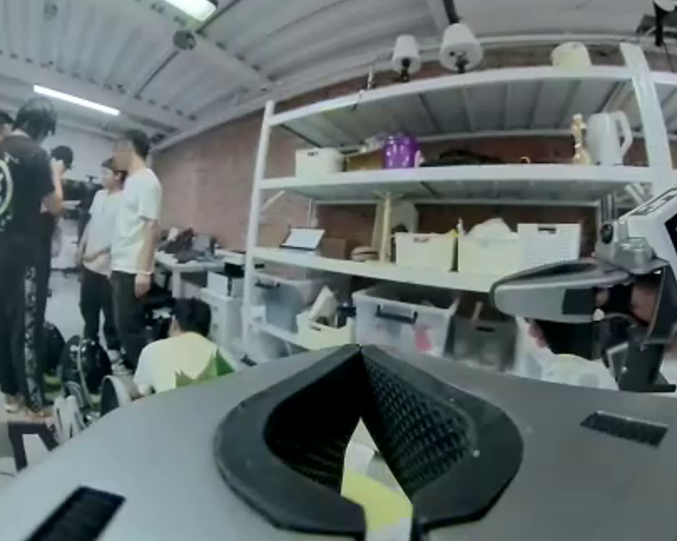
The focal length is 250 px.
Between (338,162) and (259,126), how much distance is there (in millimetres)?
1867

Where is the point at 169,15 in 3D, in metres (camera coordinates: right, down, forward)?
(-1.573, -2.144, 1.301)

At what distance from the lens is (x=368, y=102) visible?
1.081m

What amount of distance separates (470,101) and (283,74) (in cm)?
232.4

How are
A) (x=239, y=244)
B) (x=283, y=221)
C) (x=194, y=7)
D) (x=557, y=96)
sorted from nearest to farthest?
(x=557, y=96) < (x=194, y=7) < (x=283, y=221) < (x=239, y=244)

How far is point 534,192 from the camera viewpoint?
1.031 meters

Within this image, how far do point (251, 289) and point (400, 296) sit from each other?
89.1 centimetres

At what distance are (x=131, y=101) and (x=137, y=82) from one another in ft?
1.770

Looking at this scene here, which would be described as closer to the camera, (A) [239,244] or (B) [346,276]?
(B) [346,276]

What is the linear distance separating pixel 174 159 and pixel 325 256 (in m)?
4.130

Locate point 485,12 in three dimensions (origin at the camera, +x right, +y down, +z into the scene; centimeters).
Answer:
(89.0, -151.9, 88.0)

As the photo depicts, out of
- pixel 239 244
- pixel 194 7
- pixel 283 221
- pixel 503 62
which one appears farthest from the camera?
pixel 239 244

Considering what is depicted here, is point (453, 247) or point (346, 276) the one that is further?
point (346, 276)

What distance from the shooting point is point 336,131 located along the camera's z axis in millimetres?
1540

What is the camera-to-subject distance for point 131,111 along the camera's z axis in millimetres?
2760

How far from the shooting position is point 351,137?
5.382 feet

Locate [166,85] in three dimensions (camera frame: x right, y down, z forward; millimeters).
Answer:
(-2429, -2391, 2508)

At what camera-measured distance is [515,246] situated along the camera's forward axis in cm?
83.2

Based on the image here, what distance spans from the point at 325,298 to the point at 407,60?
1.363m

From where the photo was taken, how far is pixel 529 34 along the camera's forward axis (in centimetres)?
93.3

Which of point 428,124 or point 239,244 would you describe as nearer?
point 428,124

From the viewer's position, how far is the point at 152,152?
4118 mm

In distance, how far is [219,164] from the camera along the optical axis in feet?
9.592
